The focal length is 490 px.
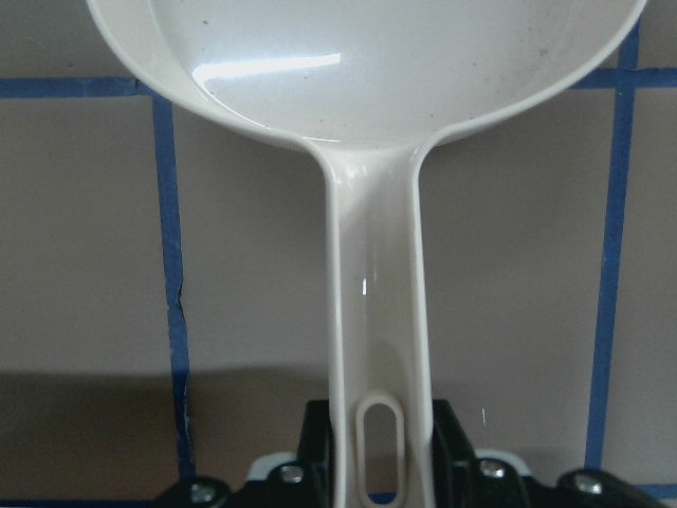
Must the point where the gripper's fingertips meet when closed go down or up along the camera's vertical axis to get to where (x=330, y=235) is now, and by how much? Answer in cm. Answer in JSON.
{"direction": "up", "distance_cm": 6.3}

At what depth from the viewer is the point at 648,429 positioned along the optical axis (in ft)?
0.919

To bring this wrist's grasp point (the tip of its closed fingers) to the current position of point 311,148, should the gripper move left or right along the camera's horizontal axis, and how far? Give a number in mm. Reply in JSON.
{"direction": "left", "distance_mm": 21}

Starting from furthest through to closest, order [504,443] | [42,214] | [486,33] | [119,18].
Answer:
[504,443]
[42,214]
[486,33]
[119,18]

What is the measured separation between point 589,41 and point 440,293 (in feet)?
0.446

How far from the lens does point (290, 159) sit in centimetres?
25.5

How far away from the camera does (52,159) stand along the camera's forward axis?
25.6 centimetres

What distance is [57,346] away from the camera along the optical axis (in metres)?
0.272

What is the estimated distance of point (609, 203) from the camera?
0.259 m

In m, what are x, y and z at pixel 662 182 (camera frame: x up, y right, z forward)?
(0.038, 0.169, 0.258)

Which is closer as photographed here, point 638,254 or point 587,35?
point 587,35

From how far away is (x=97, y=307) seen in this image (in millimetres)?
268

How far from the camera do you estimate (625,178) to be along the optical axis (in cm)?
25.7

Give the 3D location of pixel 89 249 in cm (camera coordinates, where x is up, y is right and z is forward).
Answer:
(0.3, -13.4, 26.3)

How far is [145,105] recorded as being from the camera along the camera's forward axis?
0.251 m

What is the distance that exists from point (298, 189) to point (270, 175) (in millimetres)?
17

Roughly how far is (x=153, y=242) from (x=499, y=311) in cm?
19.0

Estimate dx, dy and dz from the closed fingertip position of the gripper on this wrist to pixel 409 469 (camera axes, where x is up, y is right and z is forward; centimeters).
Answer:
(0.1, 0.6, -3.0)

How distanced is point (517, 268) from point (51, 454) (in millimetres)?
284

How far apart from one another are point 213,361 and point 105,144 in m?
0.128

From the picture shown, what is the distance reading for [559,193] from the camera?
0.259 m

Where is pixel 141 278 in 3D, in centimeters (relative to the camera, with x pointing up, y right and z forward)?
(-1.3, -10.8, 26.6)

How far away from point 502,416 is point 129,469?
0.216 m

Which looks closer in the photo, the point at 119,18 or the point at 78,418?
the point at 119,18

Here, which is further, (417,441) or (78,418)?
(78,418)

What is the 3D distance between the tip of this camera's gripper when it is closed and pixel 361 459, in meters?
0.030

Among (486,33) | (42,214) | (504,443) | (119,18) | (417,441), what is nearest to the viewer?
(417,441)
